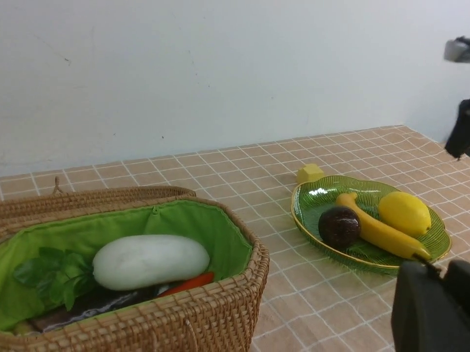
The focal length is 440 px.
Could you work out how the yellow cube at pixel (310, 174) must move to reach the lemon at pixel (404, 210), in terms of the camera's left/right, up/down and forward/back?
13.8 cm to the right, 6.0 cm down, 10.7 cm back
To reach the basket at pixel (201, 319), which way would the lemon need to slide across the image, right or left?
Left
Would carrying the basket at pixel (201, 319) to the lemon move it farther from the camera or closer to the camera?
Farther
